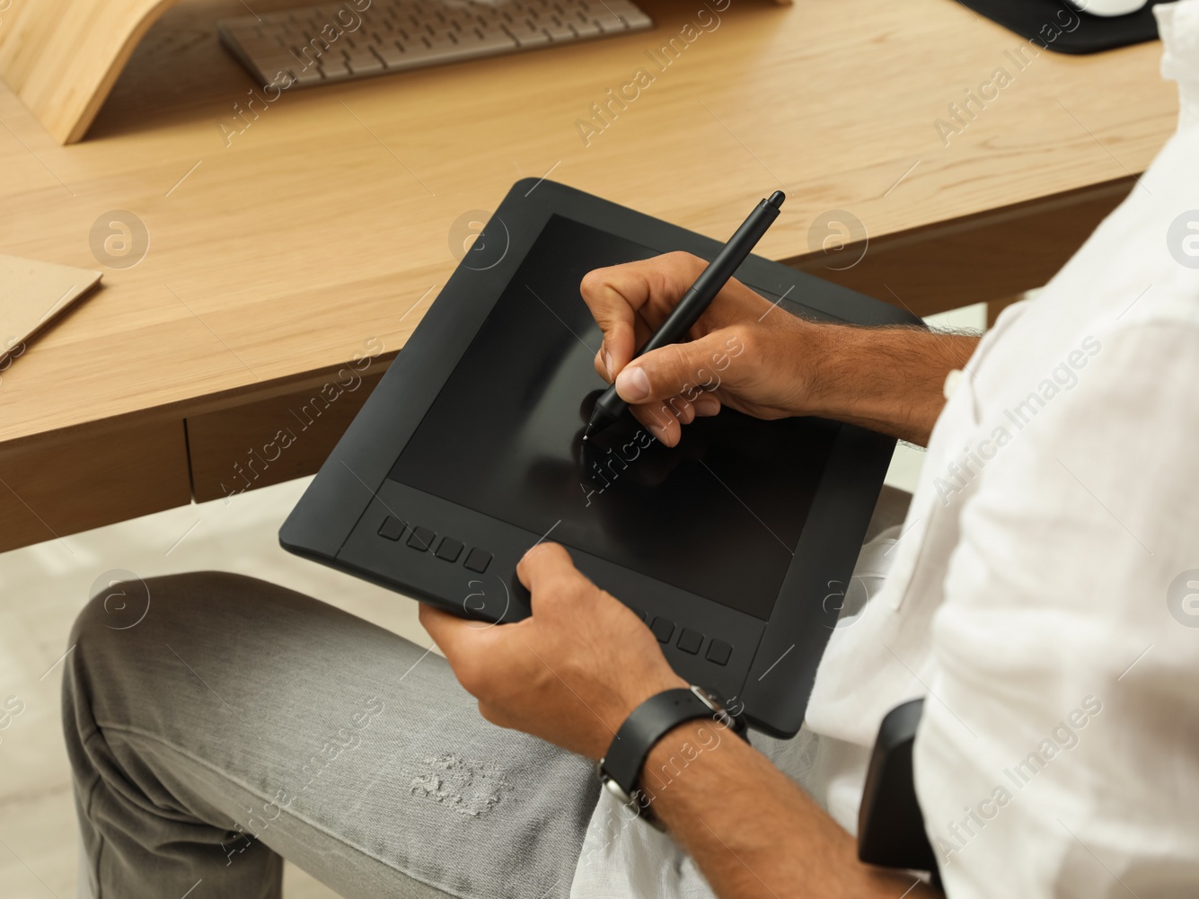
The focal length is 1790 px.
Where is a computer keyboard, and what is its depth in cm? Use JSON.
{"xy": [430, 27], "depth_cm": 112.8}
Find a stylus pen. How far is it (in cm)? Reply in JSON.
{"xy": [696, 300], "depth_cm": 86.7}
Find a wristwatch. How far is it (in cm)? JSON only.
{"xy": [648, 735], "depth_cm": 77.5}
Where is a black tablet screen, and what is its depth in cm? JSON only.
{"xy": [619, 479], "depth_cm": 83.9}
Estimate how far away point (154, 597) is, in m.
0.94
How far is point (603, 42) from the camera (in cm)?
114.4
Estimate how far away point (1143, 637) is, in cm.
63.4
